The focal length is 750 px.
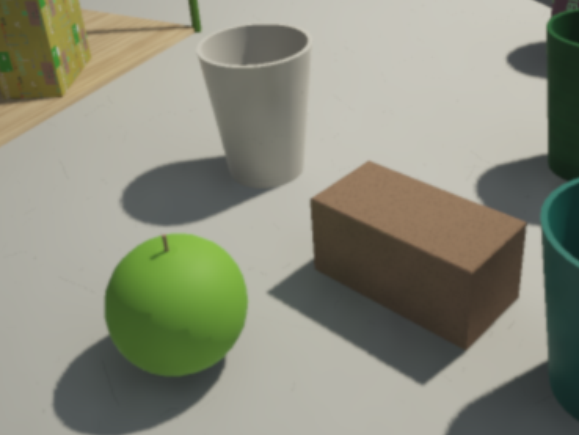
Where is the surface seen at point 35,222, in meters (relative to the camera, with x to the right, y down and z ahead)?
(-0.185, 0.003, 0.549)

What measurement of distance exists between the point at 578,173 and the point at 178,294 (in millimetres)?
312

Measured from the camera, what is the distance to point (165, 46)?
2.634 ft

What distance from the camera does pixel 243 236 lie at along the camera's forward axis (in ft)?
1.695

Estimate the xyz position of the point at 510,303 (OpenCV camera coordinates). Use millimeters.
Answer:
(128, 50, 440)

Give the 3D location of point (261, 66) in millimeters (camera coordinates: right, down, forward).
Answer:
(-19, -100, 495)

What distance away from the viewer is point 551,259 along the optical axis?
0.333 m

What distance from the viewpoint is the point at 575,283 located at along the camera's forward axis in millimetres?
321

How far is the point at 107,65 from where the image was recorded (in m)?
0.766

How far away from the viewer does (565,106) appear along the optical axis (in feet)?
1.667

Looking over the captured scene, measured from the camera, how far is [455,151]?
58.8 centimetres

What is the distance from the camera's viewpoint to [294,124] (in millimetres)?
538

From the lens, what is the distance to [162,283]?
377mm
